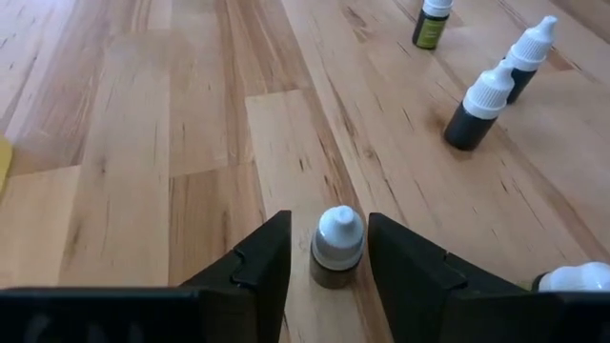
If the photo were rotated 90 degrees clockwise, which would be further left: the small dark white-capped dropper bottle @ (481, 106) or the white cap @ (337, 244)?
A) the small dark white-capped dropper bottle
B) the white cap
B
Suppose the small dark white-capped dropper bottle @ (481, 106) and the white cap @ (337, 244) swapped spots. In the image, which side of the small dark white-capped dropper bottle @ (481, 106) would the white cap @ (337, 244) then be on: left or right?
A) right
B) left
A
To set a block down between the white cap @ (337, 244) and the small dark white-capped dropper bottle @ (481, 106) in the image, which side of the small dark white-capped dropper bottle @ (481, 106) should it go on, left or right?
A) right
B) left
B
